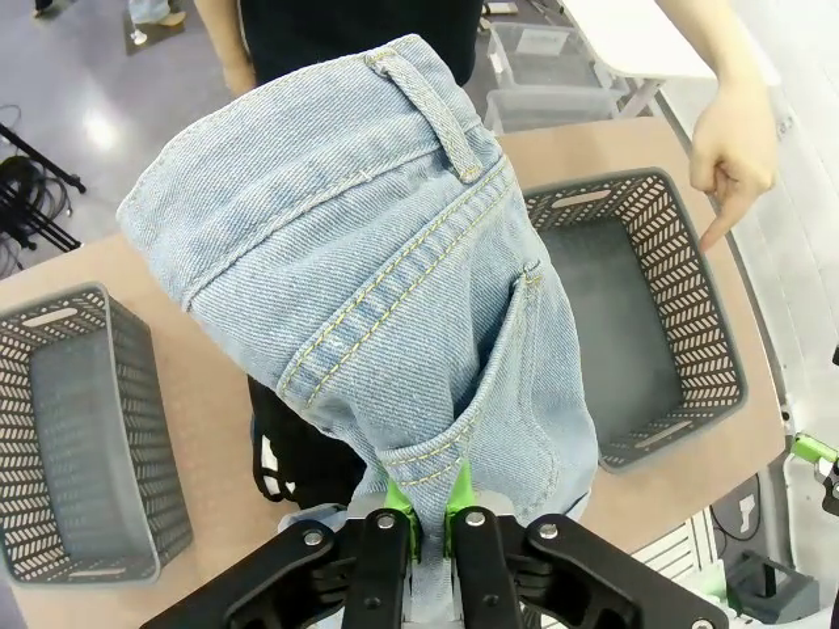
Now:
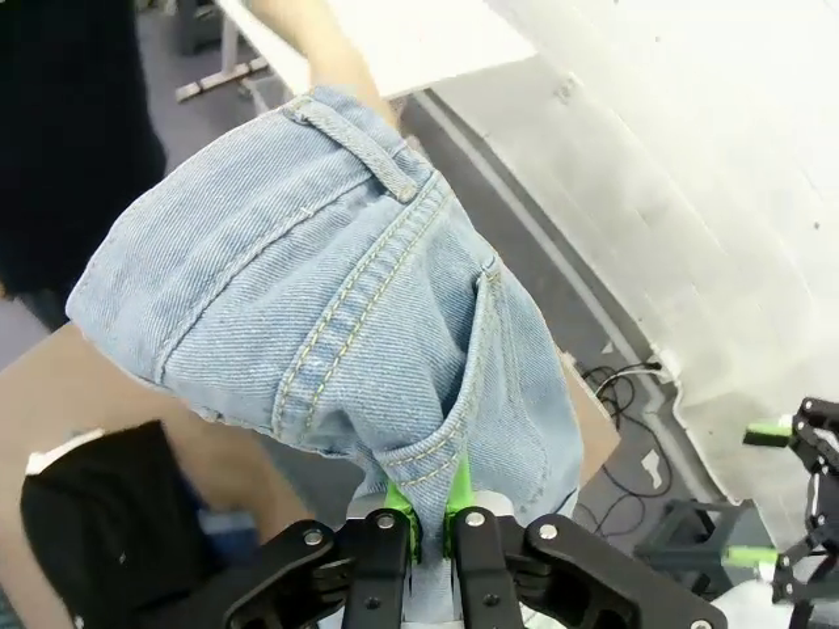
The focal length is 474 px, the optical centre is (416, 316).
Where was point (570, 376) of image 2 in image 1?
[767, 376]
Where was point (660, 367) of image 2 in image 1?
[787, 418]
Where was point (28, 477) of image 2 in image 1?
hidden
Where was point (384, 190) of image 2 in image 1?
moved
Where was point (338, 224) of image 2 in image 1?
moved
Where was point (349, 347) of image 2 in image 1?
moved
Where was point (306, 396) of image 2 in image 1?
moved
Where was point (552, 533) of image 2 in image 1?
on the gripper
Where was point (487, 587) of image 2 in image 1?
on the gripper
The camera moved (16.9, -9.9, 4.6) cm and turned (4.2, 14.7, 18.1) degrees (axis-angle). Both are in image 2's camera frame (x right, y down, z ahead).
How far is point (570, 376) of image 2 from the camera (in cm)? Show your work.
Same point in image 1: (767, 376)
Lens distortion: too large to triangulate
Depth by eye ≈ 67.7 cm
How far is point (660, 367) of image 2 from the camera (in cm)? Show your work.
Same point in image 1: (787, 418)
Lens distortion: too large to triangulate
Depth by eye ≈ 174.7 cm
